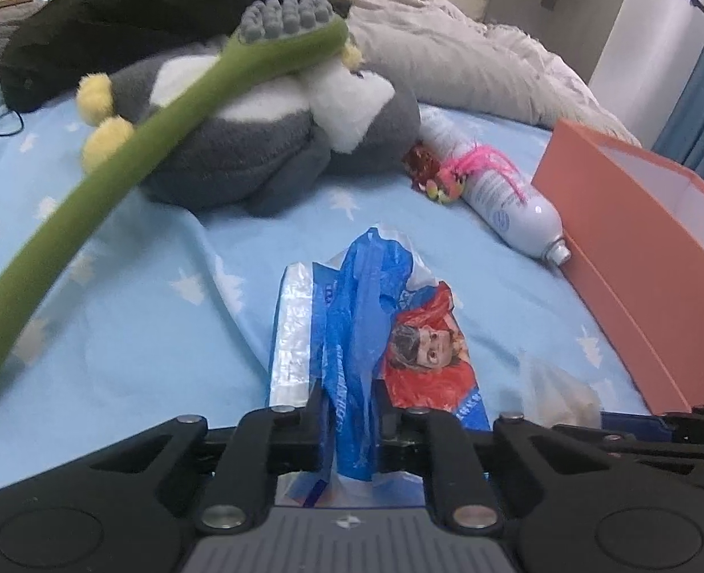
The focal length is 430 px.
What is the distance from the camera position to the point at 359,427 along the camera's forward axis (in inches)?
5.53

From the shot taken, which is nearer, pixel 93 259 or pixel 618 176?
pixel 93 259

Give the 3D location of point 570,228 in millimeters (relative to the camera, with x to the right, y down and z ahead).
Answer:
(215, -57, 379)

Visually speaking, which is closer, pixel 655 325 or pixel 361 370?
pixel 361 370

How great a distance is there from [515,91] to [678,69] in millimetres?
1967

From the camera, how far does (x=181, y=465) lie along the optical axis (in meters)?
0.076

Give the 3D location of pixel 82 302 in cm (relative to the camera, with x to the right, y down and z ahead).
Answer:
(-16.8, 1.0, 22.8)

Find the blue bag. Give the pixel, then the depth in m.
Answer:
[357,332], 0.165 m

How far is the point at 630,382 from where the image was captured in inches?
11.61

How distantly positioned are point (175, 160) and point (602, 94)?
6.962ft

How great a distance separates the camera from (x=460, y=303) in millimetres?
316

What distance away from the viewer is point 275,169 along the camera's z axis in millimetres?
321

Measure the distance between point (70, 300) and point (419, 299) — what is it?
210 mm

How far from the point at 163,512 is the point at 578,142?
17.15 inches

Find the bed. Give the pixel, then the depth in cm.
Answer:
(135, 252), 27.2 cm

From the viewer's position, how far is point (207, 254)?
264 mm

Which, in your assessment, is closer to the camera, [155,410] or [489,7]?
[155,410]

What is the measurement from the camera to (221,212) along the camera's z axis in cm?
32.0

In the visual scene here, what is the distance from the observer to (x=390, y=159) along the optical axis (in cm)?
39.9
